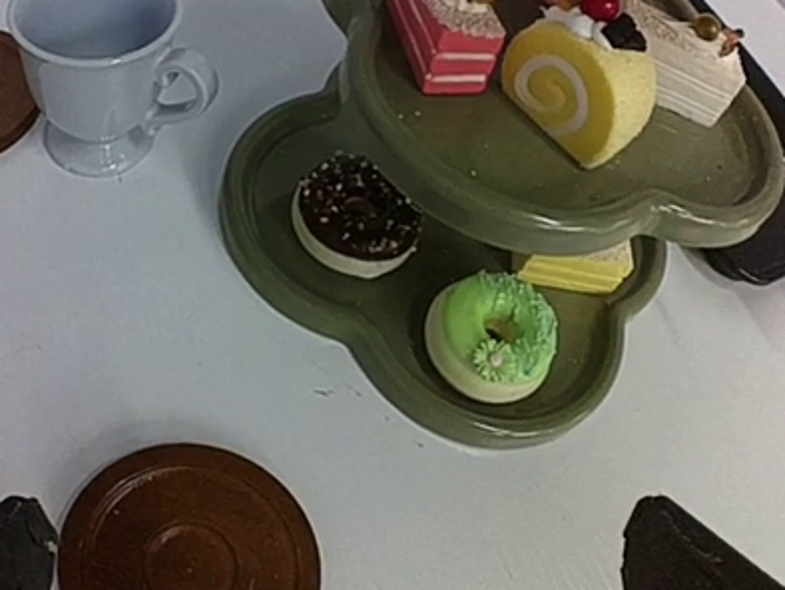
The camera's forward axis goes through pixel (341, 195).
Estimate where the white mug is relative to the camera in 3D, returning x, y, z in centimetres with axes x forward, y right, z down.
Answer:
(33.8, -13.3, -9.5)
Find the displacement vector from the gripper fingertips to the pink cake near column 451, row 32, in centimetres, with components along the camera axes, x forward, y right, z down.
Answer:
(15.0, 4.1, -11.3)
